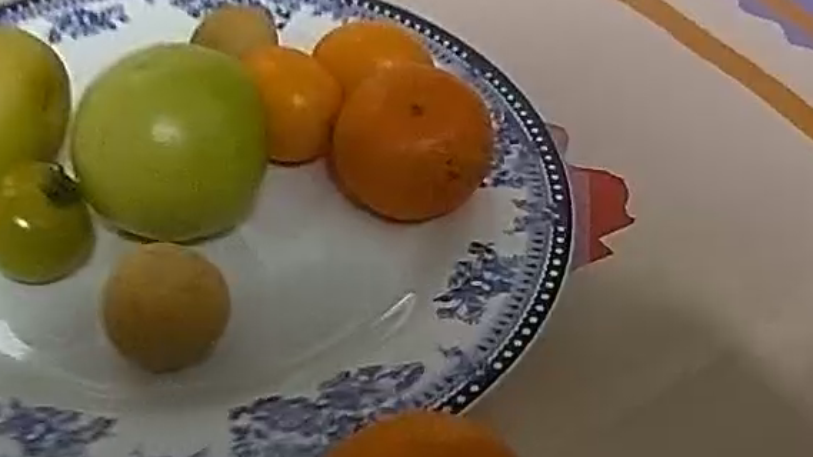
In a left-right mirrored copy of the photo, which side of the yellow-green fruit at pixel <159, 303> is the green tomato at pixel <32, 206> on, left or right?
right
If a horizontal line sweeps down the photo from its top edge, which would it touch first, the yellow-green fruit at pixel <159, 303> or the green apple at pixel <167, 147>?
the green apple
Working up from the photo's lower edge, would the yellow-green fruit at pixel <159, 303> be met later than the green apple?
no
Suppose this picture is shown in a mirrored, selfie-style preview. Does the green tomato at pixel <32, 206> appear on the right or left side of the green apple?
right
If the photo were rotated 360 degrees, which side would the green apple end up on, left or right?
left
